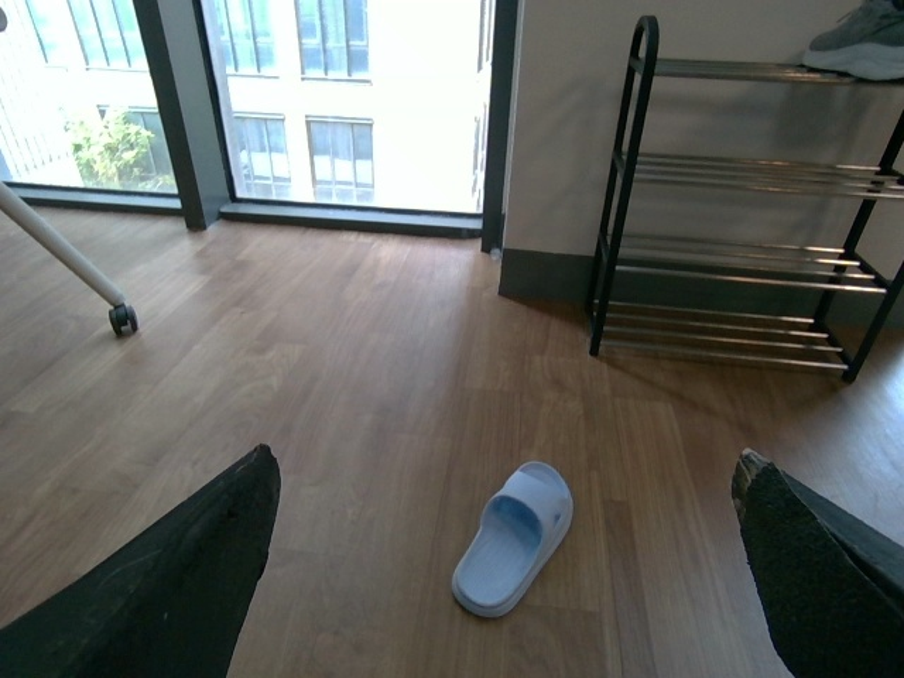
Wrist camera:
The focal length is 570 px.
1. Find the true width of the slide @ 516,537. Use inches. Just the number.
3.5
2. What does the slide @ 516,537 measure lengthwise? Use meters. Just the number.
0.197
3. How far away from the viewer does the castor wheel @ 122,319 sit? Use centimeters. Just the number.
109.2
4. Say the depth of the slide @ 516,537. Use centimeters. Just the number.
66.5
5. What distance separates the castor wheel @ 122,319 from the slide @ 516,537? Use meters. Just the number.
0.881
